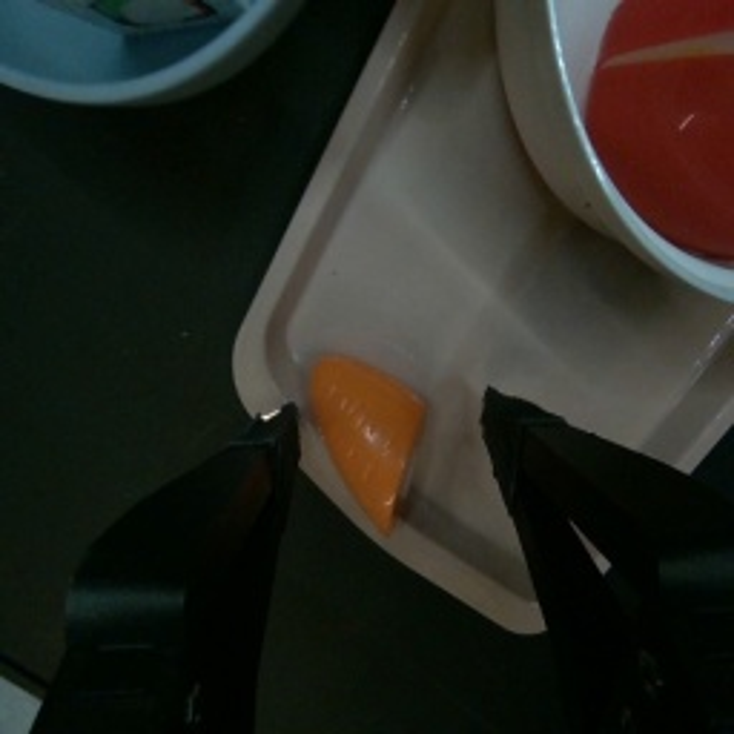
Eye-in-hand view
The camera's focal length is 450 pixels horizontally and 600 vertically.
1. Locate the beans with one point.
No beans in view, so I can't say.
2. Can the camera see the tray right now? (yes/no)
yes
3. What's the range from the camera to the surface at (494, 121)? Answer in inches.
5.7 inches
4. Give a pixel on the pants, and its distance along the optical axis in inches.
The camera can't see the pants from here.
